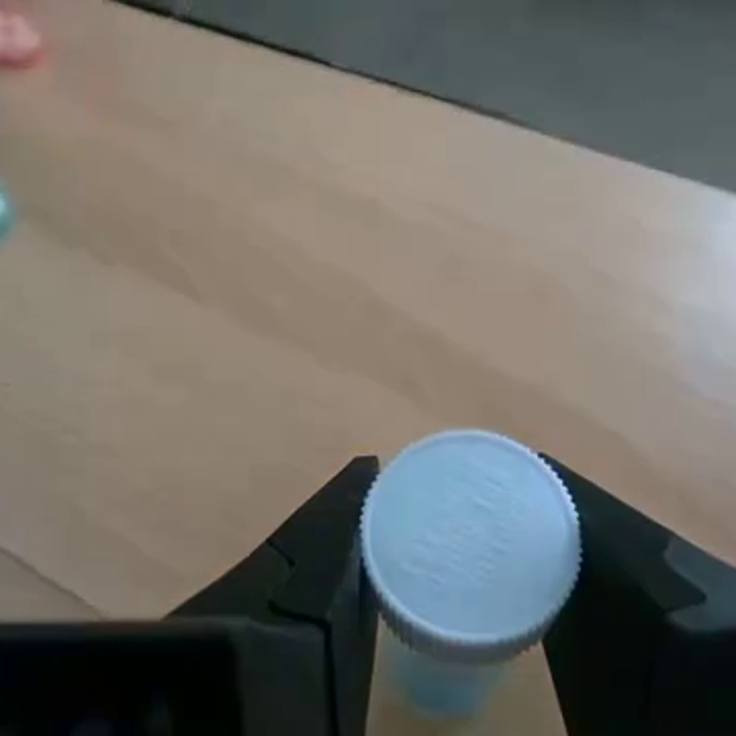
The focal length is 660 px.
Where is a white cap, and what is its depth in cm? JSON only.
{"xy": [467, 491], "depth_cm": 8.3}
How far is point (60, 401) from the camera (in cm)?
16.5
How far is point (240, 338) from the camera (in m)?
0.18
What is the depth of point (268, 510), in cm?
14.8
